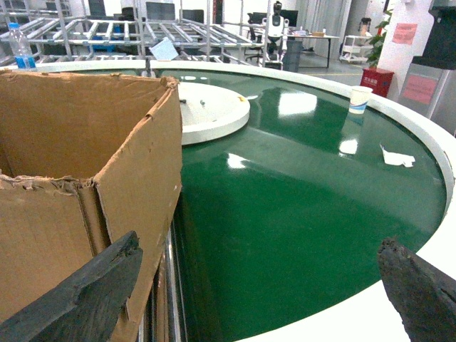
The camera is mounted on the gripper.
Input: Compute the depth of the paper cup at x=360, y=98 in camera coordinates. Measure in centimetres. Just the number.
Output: 99.8
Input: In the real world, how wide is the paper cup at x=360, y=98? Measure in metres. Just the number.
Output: 0.061
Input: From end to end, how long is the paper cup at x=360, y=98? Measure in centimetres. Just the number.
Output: 10.1
